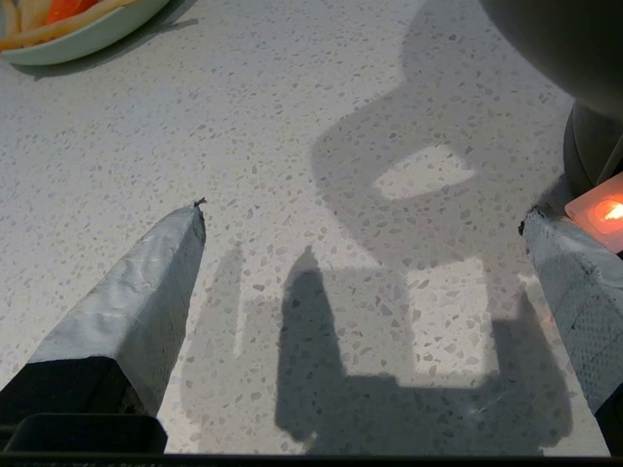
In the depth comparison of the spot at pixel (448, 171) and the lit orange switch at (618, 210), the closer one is the lit orange switch at (618, 210).
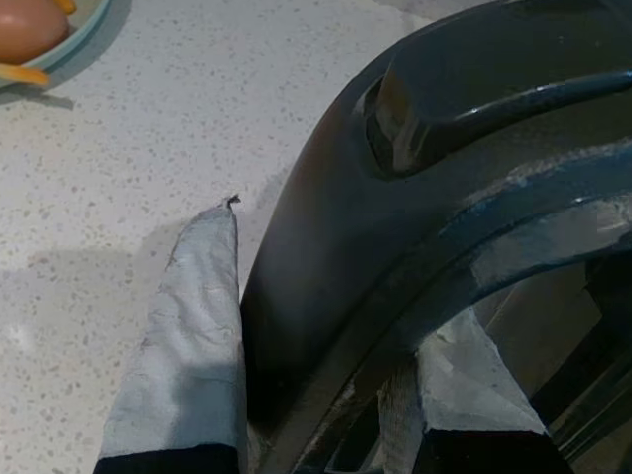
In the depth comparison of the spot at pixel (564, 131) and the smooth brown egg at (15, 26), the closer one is the spot at pixel (564, 131).
